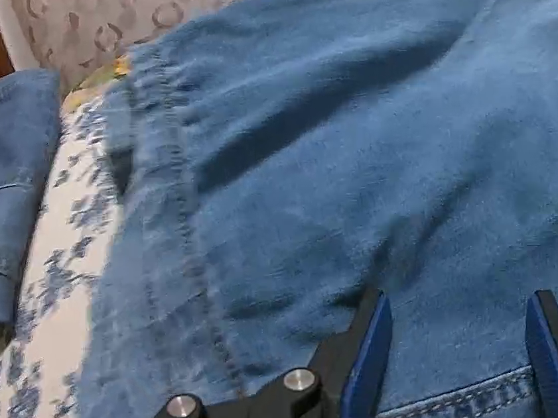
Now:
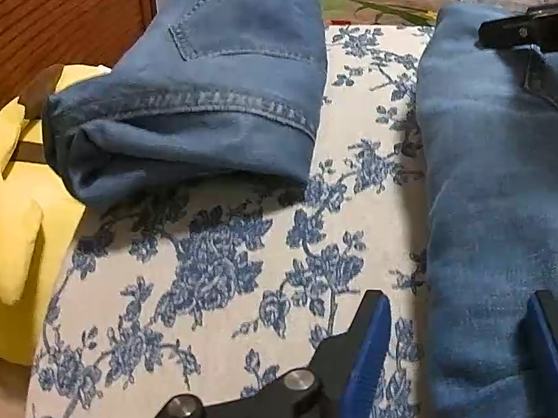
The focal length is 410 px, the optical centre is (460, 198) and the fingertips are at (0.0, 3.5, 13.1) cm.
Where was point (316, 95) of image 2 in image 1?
[18, 219]
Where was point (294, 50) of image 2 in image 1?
[8, 176]
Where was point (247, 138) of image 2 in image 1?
out of view
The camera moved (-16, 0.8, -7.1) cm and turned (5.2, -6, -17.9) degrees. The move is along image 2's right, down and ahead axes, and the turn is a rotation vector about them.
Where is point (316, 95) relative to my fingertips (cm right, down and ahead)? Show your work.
In image 1: (18, 219)
Lens distortion: too large to triangulate
Depth by eye ≈ 22.9 cm
Right of the camera ≈ -8.6 cm
Down from the camera ≈ -6.2 cm
From the fingertips = (right, down, depth) - fingertips = (-8.6, -6.2, 22.9) - (0.0, 3.5, 13.1) = (-8.6, -9.7, 9.8) cm
Between the fingers? no
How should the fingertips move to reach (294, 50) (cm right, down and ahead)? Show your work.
In image 1: (8, 176)
Lens distortion: too large to triangulate
Depth by eye ≈ 24.5 cm
Right of the camera ≈ -11.1 cm
Down from the camera ≈ -9.9 cm
From the fingertips = (right, down, depth) - fingertips = (-11.1, -9.9, 24.5) - (0.0, 3.5, 13.1) = (-11.1, -13.4, 11.4) cm
Between the fingers? no
